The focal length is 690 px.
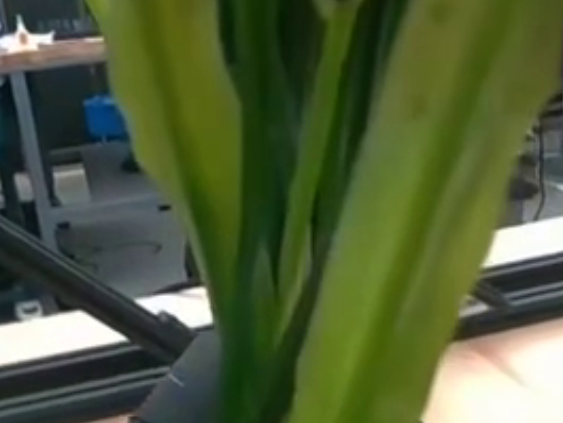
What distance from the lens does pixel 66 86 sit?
280.8cm

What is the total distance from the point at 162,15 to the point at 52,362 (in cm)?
48.5

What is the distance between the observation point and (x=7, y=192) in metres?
2.29

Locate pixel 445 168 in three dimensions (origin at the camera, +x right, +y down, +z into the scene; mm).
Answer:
(13, -3, 57)

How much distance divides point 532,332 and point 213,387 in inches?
19.97

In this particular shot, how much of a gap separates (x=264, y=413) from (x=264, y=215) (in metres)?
0.02

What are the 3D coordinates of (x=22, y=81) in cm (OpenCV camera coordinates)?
(-87.2, -43.5, 222.1)

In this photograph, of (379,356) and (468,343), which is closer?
(379,356)

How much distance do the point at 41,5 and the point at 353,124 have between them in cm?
393.4

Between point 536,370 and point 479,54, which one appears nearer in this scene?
point 479,54

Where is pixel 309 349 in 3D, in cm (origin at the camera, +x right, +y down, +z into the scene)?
(0.2, 1.3, 6.4)

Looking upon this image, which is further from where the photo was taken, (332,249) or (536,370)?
(536,370)

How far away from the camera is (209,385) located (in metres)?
0.08

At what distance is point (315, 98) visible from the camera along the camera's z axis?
0.210 ft

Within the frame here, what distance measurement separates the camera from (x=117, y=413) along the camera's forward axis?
1.510 feet

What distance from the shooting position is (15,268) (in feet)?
1.39

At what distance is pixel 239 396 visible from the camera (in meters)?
0.07

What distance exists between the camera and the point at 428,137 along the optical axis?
5.6 cm

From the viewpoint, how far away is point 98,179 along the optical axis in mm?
2773

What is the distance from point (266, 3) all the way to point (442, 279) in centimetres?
2.9
